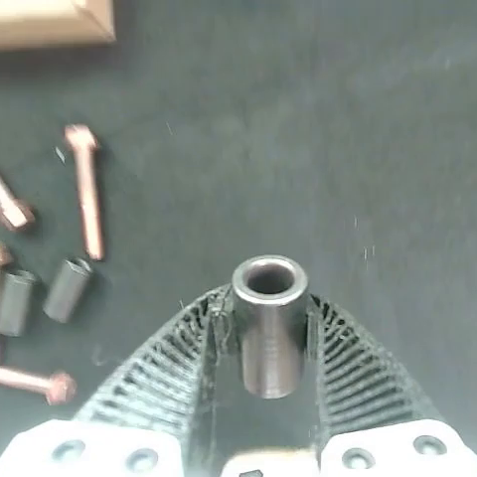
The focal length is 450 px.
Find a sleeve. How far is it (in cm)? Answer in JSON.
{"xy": [271, 339], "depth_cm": 11.9}
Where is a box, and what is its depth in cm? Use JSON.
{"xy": [22, 20], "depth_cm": 25.0}
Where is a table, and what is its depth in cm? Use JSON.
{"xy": [439, 149], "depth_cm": 27.0}
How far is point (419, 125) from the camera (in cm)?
27.0
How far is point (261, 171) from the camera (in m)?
0.278
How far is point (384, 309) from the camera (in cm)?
27.5
